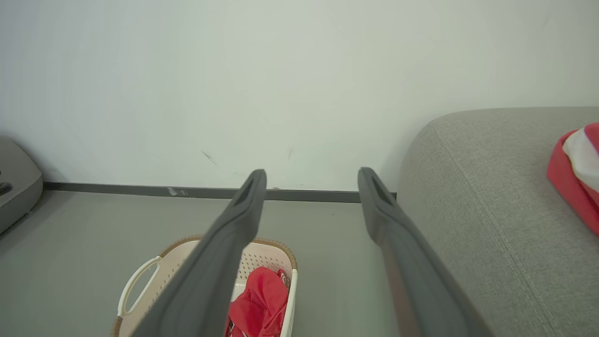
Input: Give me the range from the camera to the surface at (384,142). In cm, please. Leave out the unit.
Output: 57
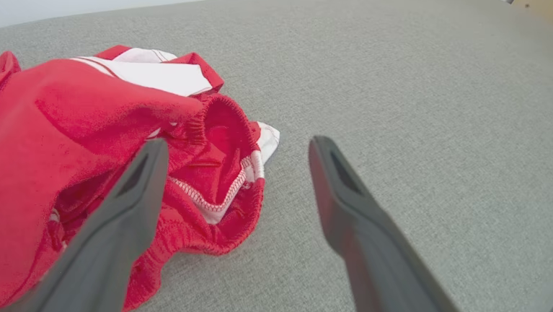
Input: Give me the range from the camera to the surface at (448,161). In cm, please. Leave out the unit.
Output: 34
